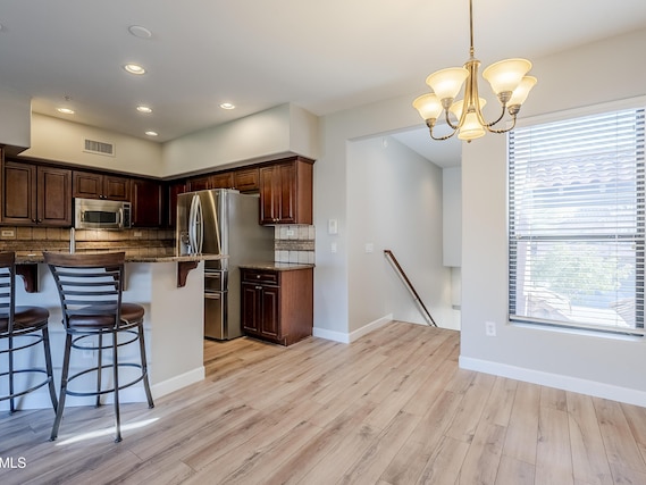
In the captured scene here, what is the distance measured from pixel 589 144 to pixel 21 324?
14.0 ft

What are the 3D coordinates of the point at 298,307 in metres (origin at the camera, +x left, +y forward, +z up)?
(0.30, 4.05, -0.77)

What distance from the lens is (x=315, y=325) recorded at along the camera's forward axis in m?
4.29

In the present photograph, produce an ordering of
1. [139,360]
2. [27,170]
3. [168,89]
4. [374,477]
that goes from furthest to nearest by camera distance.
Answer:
[27,170]
[168,89]
[139,360]
[374,477]

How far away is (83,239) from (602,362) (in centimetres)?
604

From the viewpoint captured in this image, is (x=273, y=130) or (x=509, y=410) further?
(x=273, y=130)

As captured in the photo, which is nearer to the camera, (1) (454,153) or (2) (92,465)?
(2) (92,465)

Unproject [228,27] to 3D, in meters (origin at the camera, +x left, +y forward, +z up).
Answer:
(0.68, 2.41, 1.54)

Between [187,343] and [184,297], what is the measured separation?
39cm

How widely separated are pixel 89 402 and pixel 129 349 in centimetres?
47

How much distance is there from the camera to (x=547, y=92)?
9.51 feet

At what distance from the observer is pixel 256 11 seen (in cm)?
225

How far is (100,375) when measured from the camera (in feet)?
7.71

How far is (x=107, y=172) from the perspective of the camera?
4.75 m

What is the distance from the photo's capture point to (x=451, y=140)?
5296mm

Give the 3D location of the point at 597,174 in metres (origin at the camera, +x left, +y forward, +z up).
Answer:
(-2.17, 2.81, 0.54)

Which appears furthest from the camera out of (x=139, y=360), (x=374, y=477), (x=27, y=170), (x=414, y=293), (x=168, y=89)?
(x=414, y=293)

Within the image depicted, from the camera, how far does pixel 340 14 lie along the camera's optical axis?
2.30 m

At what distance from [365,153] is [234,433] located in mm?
3518

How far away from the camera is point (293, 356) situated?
3.54 metres

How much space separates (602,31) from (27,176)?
19.4ft

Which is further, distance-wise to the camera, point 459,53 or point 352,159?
point 352,159

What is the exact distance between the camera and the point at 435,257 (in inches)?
283
